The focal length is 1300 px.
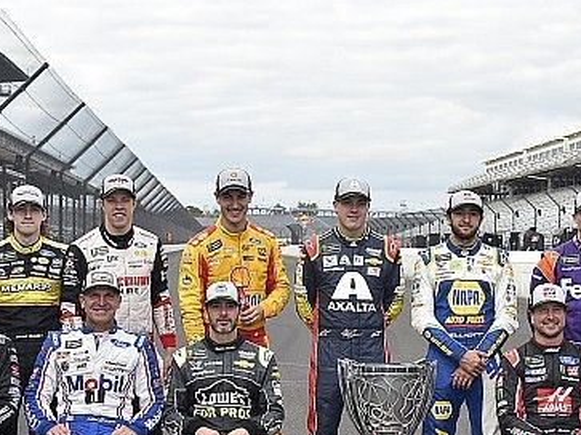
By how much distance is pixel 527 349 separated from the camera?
642 centimetres

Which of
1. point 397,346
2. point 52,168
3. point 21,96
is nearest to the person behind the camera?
point 397,346

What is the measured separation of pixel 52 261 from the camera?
678cm

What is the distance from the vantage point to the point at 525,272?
3413 cm

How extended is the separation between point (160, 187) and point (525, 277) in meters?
18.1

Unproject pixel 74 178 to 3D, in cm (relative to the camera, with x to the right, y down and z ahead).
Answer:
(-537, -97, 3260)

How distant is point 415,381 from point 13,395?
1964 mm

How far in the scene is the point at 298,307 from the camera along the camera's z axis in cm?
700

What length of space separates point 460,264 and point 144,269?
170 centimetres

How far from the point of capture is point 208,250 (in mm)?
6969

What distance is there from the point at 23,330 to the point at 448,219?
230 cm

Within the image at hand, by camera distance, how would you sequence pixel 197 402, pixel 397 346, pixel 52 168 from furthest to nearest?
pixel 52 168
pixel 397 346
pixel 197 402

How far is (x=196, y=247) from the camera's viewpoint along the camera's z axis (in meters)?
6.95

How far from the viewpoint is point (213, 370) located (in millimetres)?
6327

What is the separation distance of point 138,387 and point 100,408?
220 millimetres

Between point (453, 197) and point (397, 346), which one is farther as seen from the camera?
point (397, 346)

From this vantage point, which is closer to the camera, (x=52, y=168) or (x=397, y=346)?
(x=397, y=346)

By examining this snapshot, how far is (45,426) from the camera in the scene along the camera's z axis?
6301 millimetres

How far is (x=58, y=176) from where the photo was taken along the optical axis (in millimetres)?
30943

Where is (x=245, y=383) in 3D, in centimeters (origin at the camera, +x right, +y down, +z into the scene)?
(-22, 81, 632)

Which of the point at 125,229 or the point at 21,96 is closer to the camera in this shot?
the point at 125,229

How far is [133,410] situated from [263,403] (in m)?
0.64

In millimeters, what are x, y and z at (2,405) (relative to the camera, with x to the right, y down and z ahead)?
(-1392, 910, 6307)
